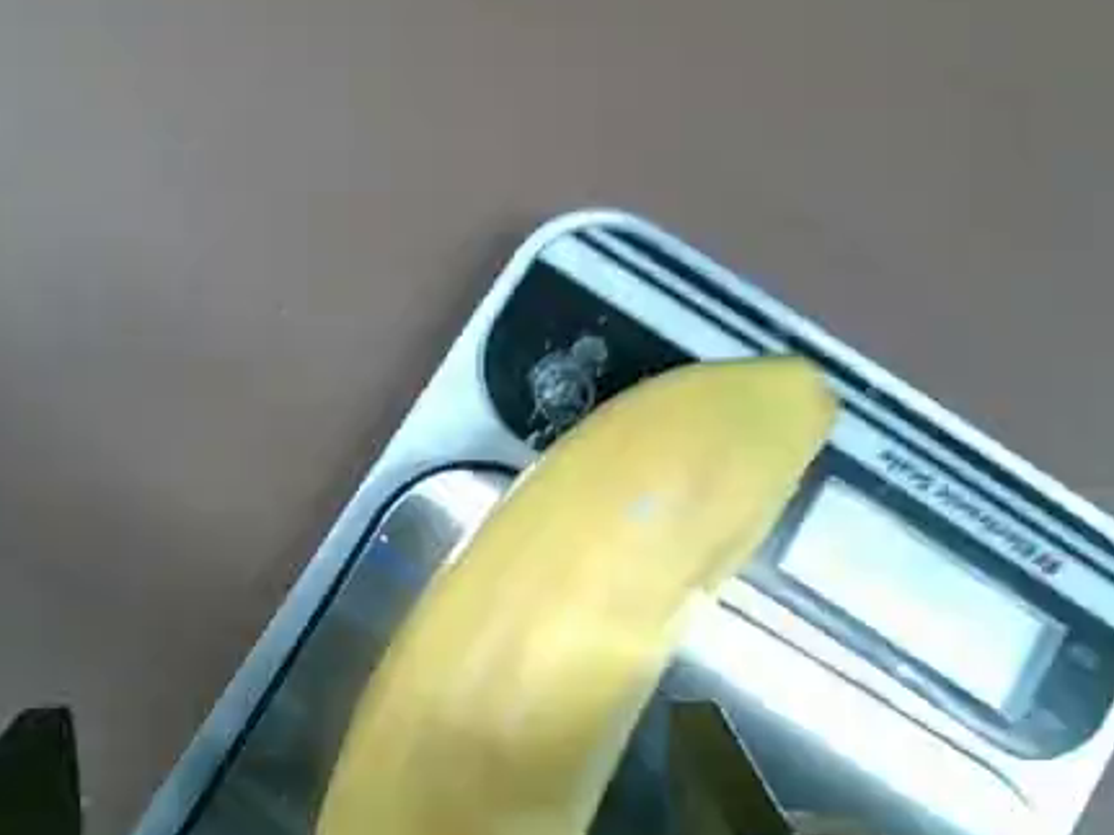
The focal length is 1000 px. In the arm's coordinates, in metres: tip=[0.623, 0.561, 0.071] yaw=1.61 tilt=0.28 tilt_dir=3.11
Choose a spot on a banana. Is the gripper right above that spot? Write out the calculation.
Banana: at (546, 694)
Going straight down, the gripper lands at: (380, 711)
Error right in the picture ≈ 0.025 m
Error up in the picture ≈ 0.003 m
Picture right, in the arm's axes = (cos(yaw), sin(yaw)) = (cos(1.61), sin(1.61)) = (-0.039, 0.999)
Picture up, in the arm's axes = (-sin(yaw), cos(yaw)) = (-0.999, -0.039)
Move = error right · picture right + error up · picture up = 0.025 · (-0.039, 0.999) + 0.003 · (-0.999, -0.039) = (-0.004, 0.025) m
New position = tip + move = (0.623, 0.561) + (-0.004, 0.025) = (0.619, 0.586) m
Length of the move = √((-0.004)² + 0.025²) = 0.025 m
Lined up (within 0.02 m)? 0.025 ≥ 0.02, so no
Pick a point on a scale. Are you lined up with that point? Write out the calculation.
Scale: at (900, 603)
Going straight down, the gripper lands at: (380, 711)
Error right in the picture ≈ 0.098 m
Error up in the picture ≈ 0.013 m
Picture right, in the arm's axes = (cos(yaw), sin(yaw)) = (cos(1.61), sin(1.61)) = (-0.039, 0.999)
Picture up, in the arm's axes = (-sin(yaw), cos(yaw)) = (-0.999, -0.039)
Move = error right · picture right + error up · picture up = 0.098 · (-0.039, 0.999) + 0.013 · (-0.999, -0.039) = (-0.017, 0.097) m
New position = tip + move = (0.623, 0.561) + (-0.017, 0.097) = (0.606, 0.658) m
Length of the move = √((-0.017)² + 0.097²) = 0.098 m
Lined up (within 0.02 m)? 0.098 ≥ 0.02, so no
